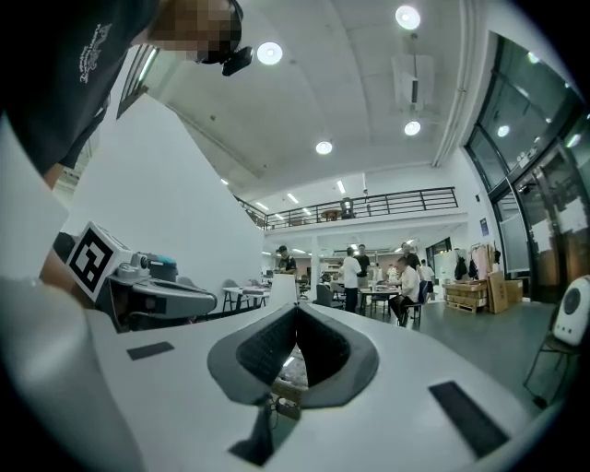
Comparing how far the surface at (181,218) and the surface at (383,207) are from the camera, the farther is the surface at (383,207).
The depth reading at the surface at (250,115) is 3.75 m.
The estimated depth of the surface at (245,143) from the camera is 4.90 m.
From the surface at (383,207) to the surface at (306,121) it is 4.00 m.
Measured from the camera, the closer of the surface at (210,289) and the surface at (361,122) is the surface at (210,289).
